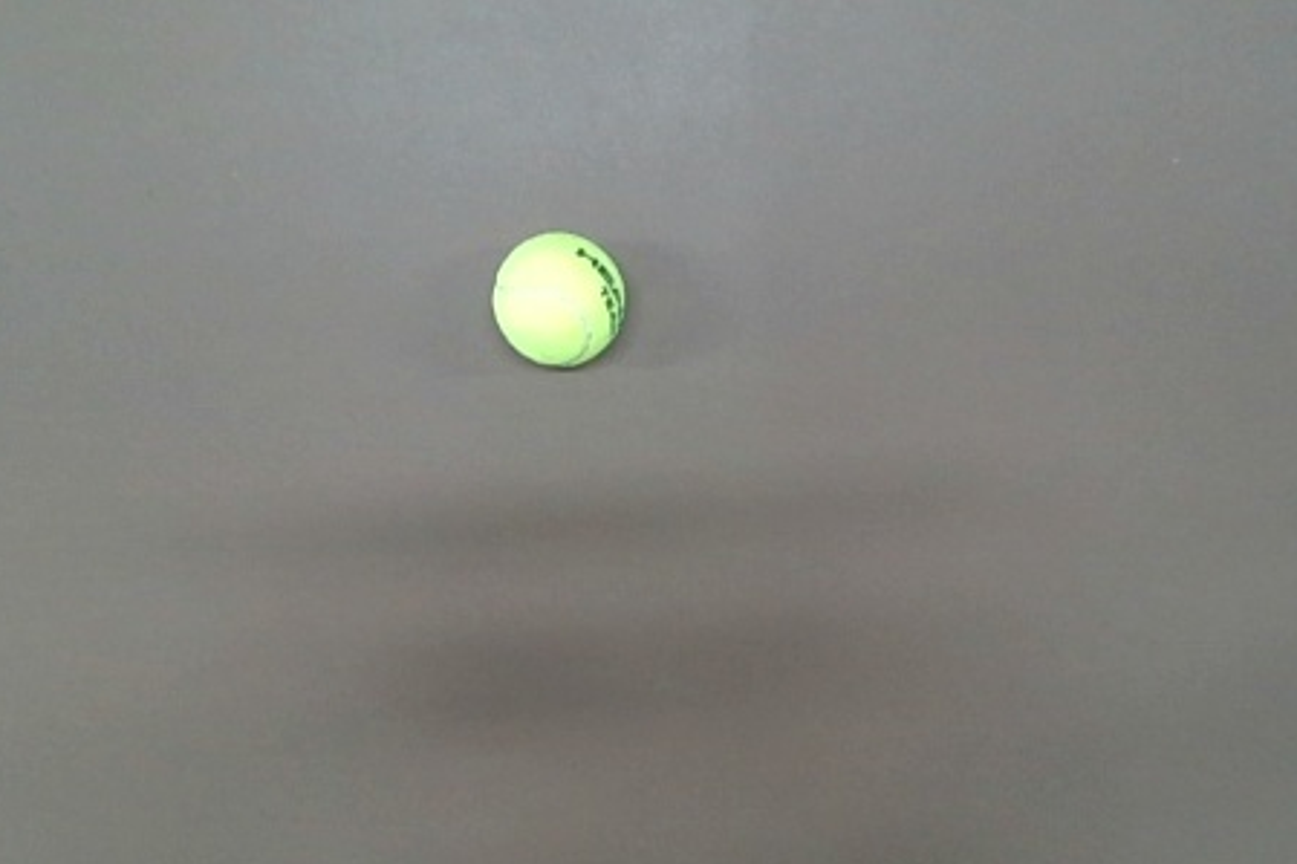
width of the ball @ [561, 301] in scene - 6.5 cm
depth of the ball @ [561, 301] - 53.8 cm
